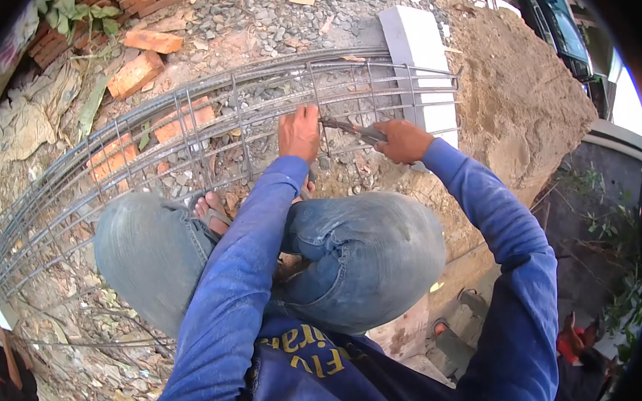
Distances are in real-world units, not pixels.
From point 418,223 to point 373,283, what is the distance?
0.244 ft

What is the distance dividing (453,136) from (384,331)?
84.5 cm

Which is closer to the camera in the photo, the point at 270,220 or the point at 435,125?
the point at 270,220

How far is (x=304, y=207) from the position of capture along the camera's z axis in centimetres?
45.2

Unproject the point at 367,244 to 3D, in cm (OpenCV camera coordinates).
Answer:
(4.5, 4.2, 21.3)

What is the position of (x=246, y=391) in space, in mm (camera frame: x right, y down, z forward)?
(-76, 199, 169)

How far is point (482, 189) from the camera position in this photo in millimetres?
262

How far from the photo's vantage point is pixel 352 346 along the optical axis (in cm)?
29.8

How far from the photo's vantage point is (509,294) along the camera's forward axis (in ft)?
0.632

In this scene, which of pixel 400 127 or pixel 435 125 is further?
pixel 435 125

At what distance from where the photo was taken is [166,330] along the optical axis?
0.204m

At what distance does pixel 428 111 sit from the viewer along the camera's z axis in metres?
0.646

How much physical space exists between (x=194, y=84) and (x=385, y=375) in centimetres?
67.6

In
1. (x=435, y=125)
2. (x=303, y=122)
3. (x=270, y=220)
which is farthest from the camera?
(x=435, y=125)

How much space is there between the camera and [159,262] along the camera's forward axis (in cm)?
18.3

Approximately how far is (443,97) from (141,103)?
91.4 centimetres

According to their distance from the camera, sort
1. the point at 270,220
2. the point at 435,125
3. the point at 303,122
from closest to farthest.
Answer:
1. the point at 270,220
2. the point at 303,122
3. the point at 435,125

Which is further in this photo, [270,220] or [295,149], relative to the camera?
[295,149]

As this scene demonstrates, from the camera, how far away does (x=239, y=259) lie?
0.263 m

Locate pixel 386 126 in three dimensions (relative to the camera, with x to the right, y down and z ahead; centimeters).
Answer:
(11.9, -13.4, 38.6)

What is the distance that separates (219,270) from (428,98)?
0.727m

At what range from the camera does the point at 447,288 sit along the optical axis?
96.7 cm

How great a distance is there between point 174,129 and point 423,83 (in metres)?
0.720
